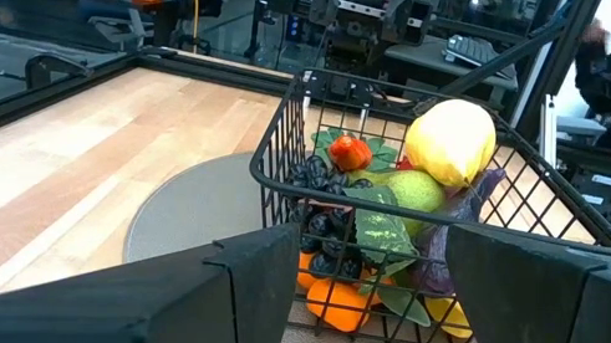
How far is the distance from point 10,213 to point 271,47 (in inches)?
106.46

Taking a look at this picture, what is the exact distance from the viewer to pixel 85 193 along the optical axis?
42.2 centimetres

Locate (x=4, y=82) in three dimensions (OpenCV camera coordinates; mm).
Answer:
(-2417, -717, 3437)

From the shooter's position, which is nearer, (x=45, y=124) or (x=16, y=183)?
(x=16, y=183)

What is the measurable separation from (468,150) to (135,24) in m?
2.513

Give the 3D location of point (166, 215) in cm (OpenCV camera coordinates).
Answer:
(-13.6, 4.3, 40.7)

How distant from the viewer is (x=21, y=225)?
0.367 meters

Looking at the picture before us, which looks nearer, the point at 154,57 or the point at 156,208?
the point at 156,208

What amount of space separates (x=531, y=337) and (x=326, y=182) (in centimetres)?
25.1

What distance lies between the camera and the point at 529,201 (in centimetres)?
54.5

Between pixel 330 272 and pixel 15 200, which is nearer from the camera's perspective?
pixel 330 272

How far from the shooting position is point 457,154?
1.036 ft

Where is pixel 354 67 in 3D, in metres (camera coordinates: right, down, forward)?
(0.074, -0.156, 0.601)

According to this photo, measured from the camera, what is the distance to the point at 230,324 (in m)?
0.064

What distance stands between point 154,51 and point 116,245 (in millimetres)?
596

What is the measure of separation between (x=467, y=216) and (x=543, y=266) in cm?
21.8

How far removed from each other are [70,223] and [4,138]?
19.1 centimetres

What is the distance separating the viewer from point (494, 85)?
0.935 meters

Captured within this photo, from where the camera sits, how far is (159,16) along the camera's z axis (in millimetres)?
2465

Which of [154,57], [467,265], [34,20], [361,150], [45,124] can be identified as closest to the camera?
[467,265]

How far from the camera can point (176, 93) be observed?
2.325 feet

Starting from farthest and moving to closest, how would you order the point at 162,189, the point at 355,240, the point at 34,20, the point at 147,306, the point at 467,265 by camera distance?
the point at 34,20 → the point at 162,189 → the point at 355,240 → the point at 467,265 → the point at 147,306

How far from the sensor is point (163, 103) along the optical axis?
0.659 meters
